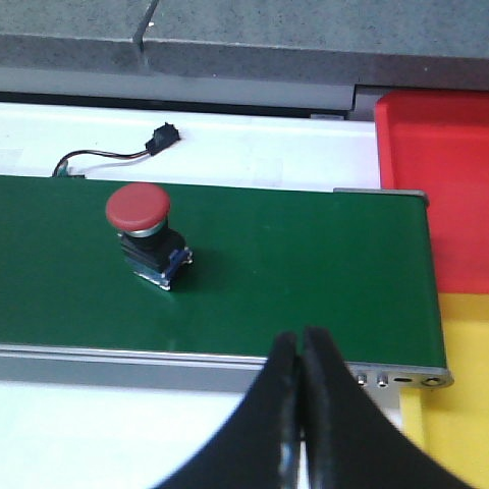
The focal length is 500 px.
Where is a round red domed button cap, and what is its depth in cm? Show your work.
Pixel: (139, 206)
Opposite edges: (106, 207), (169, 207)
Apparent size = 169 − 106 = 63 px
Physical size ≈ 3.8 cm
Distance = focal length × physical size / apparent size = 500 × 3.8 / 63 = 30.2 cm
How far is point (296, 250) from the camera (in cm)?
38.4
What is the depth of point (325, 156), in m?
0.538
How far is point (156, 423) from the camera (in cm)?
37.5
